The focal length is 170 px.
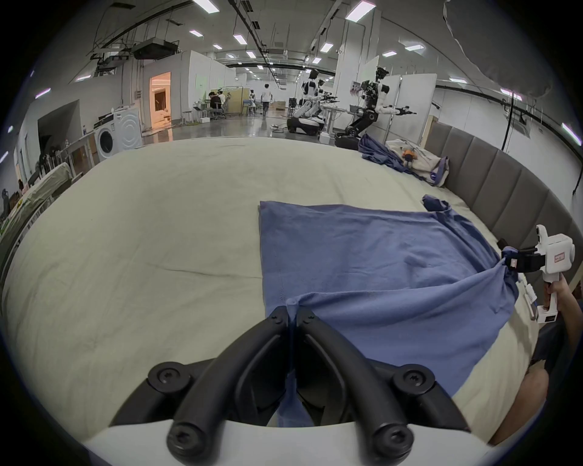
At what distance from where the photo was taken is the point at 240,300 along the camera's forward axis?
0.519 feet

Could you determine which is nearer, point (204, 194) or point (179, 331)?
point (179, 331)

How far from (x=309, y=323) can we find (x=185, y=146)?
0.803 m

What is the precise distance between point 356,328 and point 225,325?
11.6cm

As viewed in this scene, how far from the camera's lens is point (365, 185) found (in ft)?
1.415

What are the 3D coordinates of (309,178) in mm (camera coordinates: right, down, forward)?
(44, -134, 405)

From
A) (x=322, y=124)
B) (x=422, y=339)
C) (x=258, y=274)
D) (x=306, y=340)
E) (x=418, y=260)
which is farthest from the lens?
(x=322, y=124)

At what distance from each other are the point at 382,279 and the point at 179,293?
0.232 metres

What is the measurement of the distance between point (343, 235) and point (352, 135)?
8.232 ft

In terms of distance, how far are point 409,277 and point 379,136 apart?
12.504ft

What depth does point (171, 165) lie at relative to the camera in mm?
415

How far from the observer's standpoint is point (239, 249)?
0.209 metres

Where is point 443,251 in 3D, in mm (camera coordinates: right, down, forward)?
(292, 34, 247)

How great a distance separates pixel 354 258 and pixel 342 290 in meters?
0.055

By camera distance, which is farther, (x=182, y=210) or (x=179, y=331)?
(x=182, y=210)

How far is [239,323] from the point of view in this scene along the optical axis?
140mm

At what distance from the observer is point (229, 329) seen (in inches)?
5.27

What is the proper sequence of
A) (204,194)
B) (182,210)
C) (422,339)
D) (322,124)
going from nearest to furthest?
(422,339), (182,210), (204,194), (322,124)

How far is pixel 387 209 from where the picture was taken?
348mm

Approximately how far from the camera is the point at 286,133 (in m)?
3.356

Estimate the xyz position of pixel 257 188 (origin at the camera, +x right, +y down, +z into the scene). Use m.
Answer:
(-0.070, -0.092, 0.337)

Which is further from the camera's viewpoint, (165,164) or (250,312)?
(165,164)

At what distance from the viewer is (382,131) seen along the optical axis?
2.777m
